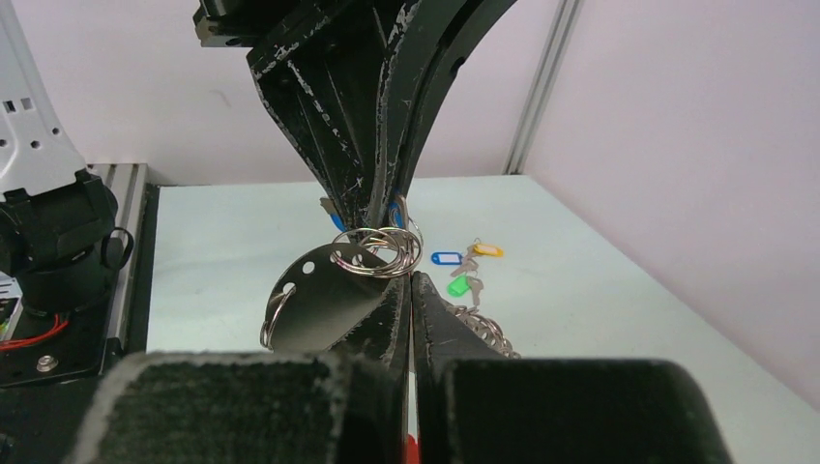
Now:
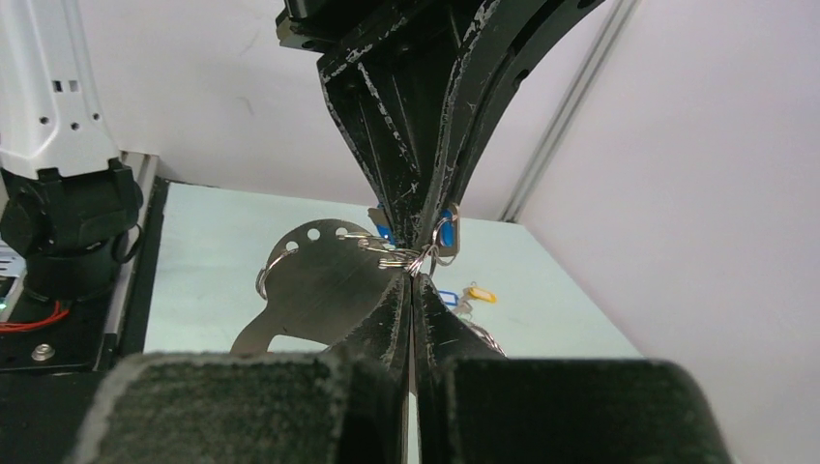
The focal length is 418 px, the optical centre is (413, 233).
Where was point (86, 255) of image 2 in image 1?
[73, 266]
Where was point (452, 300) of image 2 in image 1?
[455, 259]
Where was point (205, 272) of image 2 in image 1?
[201, 267]
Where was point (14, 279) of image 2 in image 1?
[17, 300]
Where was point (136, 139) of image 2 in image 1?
[122, 151]
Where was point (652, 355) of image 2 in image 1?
[678, 291]
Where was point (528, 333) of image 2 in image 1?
[539, 281]
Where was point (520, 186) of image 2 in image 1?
[519, 135]
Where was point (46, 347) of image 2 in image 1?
[49, 358]
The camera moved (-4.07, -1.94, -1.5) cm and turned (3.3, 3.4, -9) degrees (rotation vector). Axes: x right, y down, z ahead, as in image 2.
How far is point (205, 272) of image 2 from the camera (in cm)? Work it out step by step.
Same point in image 1: (201, 267)
Lens distortion: small
Without the rotation = (201, 267) rotated by (-3.3, -3.4, 9) degrees = (163, 256)
Shift in x = 163 - 205 = -42 px
Pixels from centre = 163 - 413 = -250 px
Depth = (focal length * move right - pixels from centre * move ahead) / shift = (418 * (-4.07) - (-250) * (-1.5)) / (-42) = (-1701.26 - 375) / (-42) = -2076.26 / (-42) = 49.4 cm
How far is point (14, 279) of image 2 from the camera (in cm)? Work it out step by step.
Same point in image 1: (17, 300)
Lens distortion: small
Without the rotation = (17, 300) rotated by (-3.3, -3.4, 9) degrees = (-44, 260)
Shift in x = -44 - 14 = -58 px
Pixels from centre = -44 - 413 = -457 px
Depth = (focal length * move right - pixels from centre * move ahead) / shift = (418 * (-4.07) - (-457) * (-1.5)) / (-58) = (-1701.26 - 685.5) / (-58) = -2386.76 / (-58) = 41.2 cm
